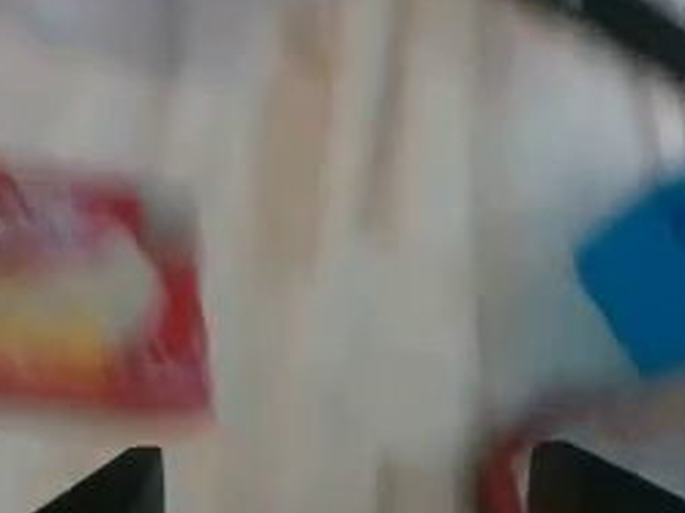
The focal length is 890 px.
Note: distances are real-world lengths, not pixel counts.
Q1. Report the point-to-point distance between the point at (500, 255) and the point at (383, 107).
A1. Just about 4.3 inches.

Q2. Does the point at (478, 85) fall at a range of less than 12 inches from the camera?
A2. No

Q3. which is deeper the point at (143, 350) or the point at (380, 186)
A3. the point at (380, 186)

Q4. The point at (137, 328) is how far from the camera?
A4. Close to 13.7 inches.

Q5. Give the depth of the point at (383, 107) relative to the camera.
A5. 20.7 inches or so.

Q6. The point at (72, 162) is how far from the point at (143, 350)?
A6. About 3.9 inches apart.

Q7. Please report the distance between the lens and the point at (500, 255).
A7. The point at (500, 255) sits about 20.2 inches away.

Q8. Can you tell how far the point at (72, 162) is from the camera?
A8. About 15.4 inches.

